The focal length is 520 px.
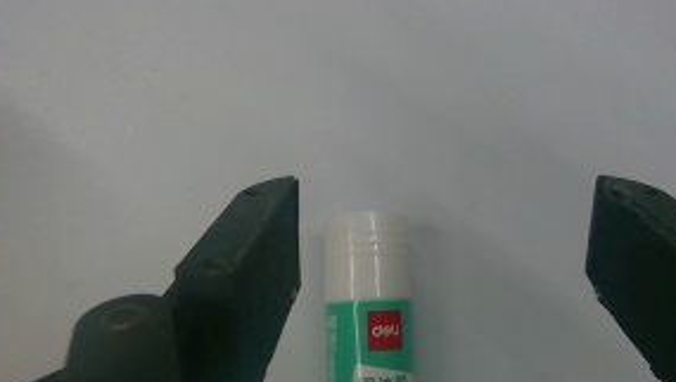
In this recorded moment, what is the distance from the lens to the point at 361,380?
0.440ft

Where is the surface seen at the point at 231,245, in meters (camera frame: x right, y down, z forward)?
(-0.015, 0.008, 0.075)

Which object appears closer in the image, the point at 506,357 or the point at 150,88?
the point at 506,357

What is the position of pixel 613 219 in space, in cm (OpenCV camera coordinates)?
(4.9, 0.5, 8.7)

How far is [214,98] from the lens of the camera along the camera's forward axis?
18.8 cm

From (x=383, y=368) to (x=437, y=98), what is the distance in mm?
94

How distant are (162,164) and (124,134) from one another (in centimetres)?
1.8

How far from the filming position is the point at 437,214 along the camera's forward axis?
0.556ft

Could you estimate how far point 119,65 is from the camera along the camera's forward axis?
194 mm

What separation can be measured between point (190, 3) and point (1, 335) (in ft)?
0.420

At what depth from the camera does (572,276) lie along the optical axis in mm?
160

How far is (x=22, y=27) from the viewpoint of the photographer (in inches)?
7.94

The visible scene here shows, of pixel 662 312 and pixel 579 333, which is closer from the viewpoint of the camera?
pixel 662 312

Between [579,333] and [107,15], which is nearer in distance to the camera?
[579,333]

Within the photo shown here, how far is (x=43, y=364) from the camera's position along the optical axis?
17.1 centimetres

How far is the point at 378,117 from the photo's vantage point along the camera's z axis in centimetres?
18.0

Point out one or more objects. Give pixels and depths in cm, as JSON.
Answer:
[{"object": "glue stick", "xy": [371, 349], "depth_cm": 13.6}]

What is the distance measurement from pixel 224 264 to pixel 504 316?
116mm
